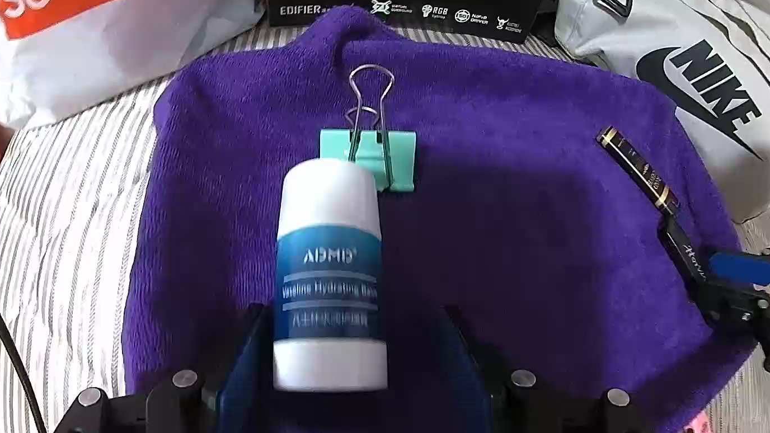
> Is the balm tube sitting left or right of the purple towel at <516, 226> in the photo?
left
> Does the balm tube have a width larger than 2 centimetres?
Yep
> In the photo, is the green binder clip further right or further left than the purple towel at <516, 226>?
left
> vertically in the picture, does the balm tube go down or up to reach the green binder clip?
up
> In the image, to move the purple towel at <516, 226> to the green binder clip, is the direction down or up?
up
